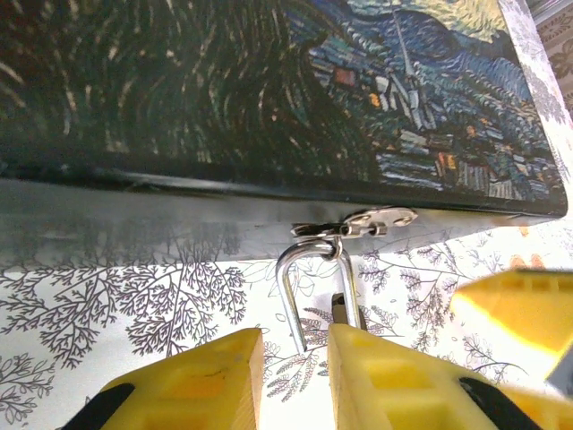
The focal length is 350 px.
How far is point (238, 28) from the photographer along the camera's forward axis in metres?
0.067

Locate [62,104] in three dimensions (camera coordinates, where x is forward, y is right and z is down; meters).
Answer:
(0.045, -0.030, -0.015)

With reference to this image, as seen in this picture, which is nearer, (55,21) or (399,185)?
(55,21)

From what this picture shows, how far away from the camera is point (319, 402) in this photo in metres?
0.151

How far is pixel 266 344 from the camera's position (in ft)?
0.476

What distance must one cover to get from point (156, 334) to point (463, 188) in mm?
111

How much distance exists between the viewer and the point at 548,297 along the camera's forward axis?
0.166 metres

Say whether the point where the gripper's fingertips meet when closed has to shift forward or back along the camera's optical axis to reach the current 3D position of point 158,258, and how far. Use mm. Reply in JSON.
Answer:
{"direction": "forward", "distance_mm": 20}

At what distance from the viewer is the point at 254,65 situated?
67 mm

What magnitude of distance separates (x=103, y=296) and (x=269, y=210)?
0.080 metres

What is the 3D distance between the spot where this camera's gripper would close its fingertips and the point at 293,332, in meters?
0.050

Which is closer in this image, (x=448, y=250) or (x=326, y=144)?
(x=326, y=144)

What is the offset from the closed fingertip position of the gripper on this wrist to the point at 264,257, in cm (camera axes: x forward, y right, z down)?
(5.3, -1.2, -1.7)

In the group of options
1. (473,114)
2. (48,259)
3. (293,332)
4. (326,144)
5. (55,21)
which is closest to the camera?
(55,21)

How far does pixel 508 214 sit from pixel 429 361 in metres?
0.072

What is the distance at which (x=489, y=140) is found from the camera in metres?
0.117

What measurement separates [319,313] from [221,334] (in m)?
0.050

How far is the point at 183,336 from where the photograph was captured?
5.02 inches

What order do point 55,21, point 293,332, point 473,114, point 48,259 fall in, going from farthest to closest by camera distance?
point 293,332 → point 473,114 → point 48,259 → point 55,21

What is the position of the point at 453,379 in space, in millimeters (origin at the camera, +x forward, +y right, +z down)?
(63, 30, 30)

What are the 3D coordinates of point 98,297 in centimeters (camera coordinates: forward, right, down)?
(11.5, -6.4, 2.7)

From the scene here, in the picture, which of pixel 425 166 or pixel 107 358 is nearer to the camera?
pixel 425 166

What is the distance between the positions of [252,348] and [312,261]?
0.316ft

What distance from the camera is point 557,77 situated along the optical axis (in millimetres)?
612

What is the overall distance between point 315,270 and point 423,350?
8.7 cm

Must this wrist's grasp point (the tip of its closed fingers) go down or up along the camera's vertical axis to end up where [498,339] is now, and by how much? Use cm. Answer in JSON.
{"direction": "down", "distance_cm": 3.3}

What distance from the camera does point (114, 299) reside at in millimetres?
118
